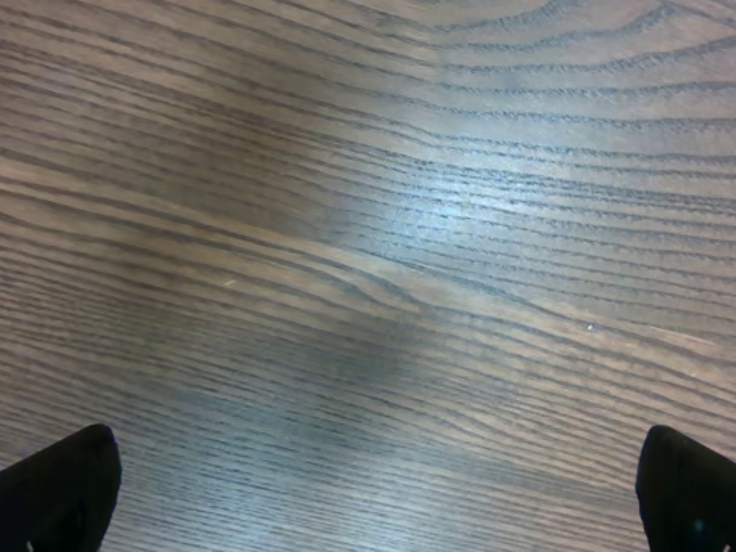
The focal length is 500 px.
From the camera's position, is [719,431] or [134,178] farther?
[719,431]

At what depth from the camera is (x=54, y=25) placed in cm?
17.8

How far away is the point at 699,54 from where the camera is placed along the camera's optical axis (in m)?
0.190

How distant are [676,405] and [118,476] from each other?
0.215 metres

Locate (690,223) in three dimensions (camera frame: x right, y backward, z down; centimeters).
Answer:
(13.1, -20.0, -2.1)

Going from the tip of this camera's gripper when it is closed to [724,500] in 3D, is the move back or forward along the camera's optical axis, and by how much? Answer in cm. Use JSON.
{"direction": "back", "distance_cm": 2.6}

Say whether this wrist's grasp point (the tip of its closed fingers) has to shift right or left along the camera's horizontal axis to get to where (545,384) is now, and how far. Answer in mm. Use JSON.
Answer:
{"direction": "right", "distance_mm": 74}

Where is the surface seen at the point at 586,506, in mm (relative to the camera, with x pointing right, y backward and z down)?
(96, -216, 101)

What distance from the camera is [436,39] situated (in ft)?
0.606

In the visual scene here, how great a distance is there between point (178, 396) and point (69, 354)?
0.045 metres

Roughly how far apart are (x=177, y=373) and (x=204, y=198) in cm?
7.0

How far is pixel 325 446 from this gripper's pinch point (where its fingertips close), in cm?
11.8

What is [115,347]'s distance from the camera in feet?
0.643

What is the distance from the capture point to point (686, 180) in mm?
197

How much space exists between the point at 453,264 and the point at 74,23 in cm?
16.5

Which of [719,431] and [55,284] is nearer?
[55,284]

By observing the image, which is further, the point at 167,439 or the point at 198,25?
the point at 167,439

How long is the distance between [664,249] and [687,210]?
1.8cm

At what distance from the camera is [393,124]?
188 millimetres

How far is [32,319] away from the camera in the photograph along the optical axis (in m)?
0.193

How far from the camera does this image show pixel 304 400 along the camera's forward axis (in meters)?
0.203

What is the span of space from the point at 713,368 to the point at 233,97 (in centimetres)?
22.5

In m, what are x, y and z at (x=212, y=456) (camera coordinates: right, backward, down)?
(-0.064, -0.205, 0.074)

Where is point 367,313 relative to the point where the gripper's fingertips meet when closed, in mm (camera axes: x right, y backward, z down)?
(0, -103, -19)

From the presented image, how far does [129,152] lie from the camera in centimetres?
18.5
